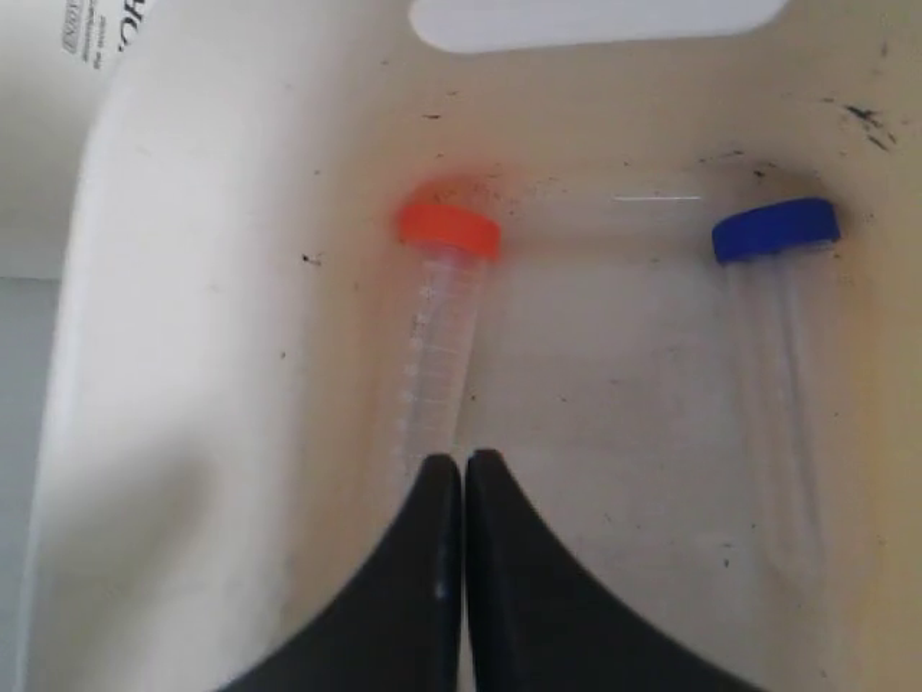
Operator: Which vertical line of a 3x3 composition grid lies closer to the blue cap @ (770, 229): right or left?
[1] left
[2] right
Robot: 2
Operator: Sweeping the orange cap @ (424, 222) closer to the blue cap @ (770, 229): fingers go on which side of the orange cap @ (424, 222), left or right, in the camera view?
[1] left
[2] right
Robot: 1
